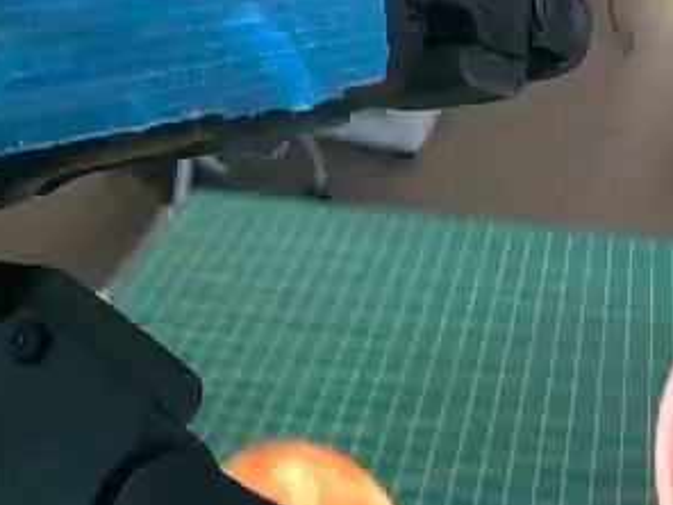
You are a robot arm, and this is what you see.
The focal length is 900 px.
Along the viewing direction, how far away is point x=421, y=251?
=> Maybe 0.431 metres.
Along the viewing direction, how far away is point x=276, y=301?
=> Maybe 0.408 metres.
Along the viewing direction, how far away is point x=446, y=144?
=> Maybe 1.845 metres.
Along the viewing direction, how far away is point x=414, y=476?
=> Maybe 0.323 metres.
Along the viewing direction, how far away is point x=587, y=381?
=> Maybe 0.354 metres.
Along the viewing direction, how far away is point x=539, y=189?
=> Maybe 1.697 metres.
